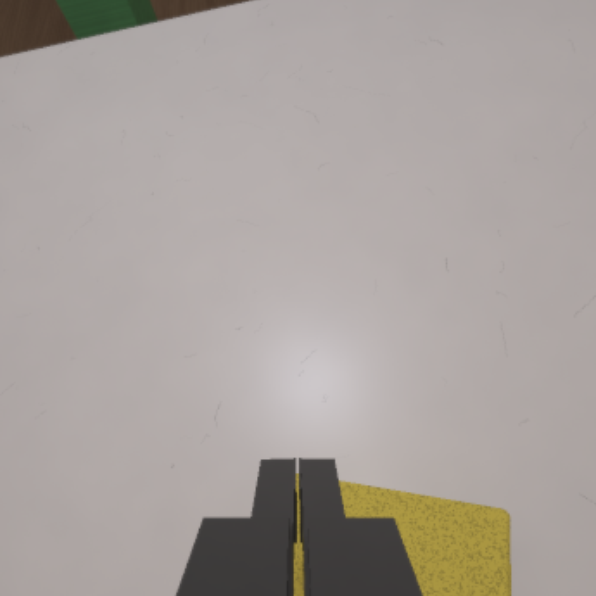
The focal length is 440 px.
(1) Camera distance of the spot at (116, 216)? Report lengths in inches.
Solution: 13
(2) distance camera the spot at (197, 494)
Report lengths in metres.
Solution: 0.23
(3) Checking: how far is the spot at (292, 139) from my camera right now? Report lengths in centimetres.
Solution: 35
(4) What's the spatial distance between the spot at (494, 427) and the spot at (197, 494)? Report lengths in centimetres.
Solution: 16
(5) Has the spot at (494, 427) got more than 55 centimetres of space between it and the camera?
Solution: No
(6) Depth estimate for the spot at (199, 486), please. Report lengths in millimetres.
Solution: 228
